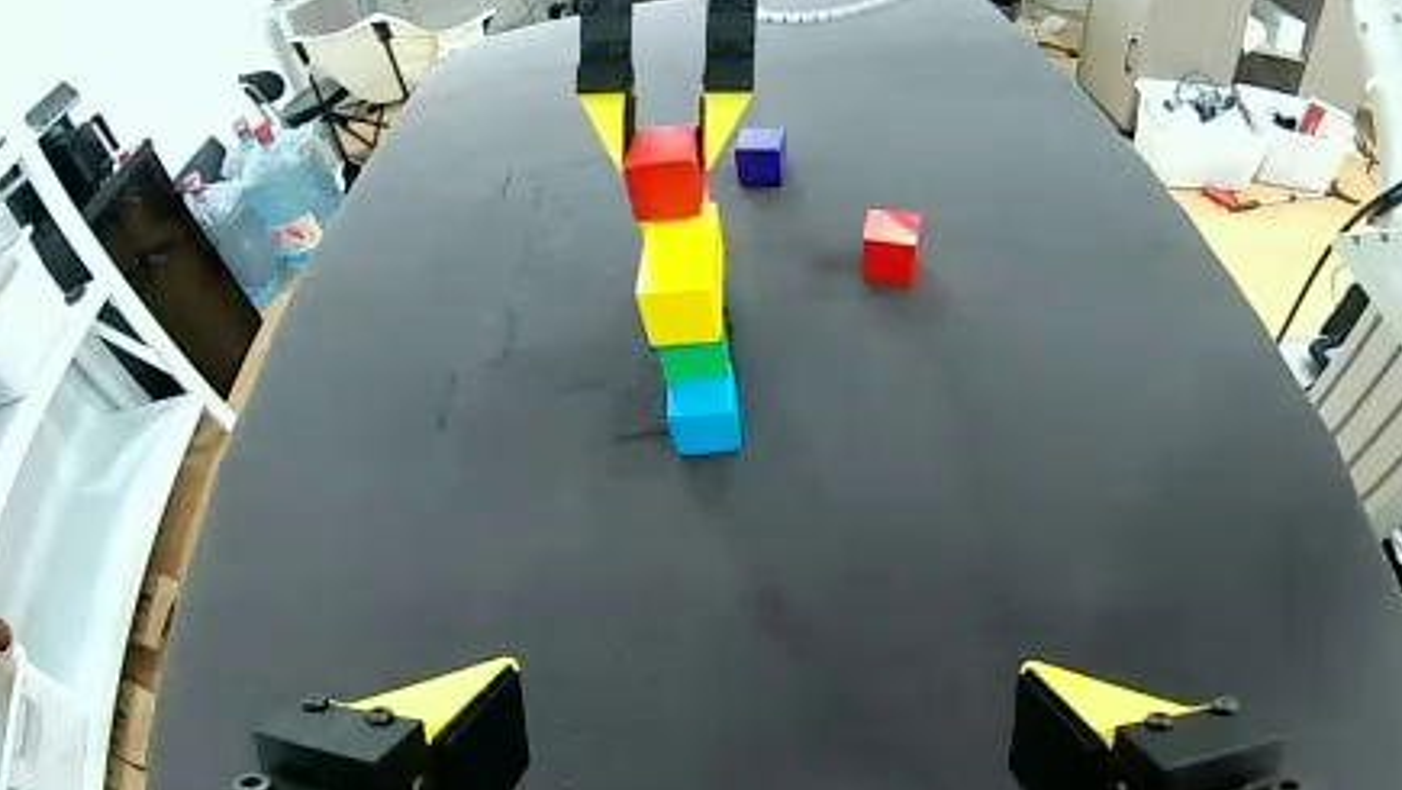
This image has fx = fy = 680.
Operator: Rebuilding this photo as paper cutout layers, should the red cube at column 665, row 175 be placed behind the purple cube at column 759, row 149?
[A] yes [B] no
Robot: B
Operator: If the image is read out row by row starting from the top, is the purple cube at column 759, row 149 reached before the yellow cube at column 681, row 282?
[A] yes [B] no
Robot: A
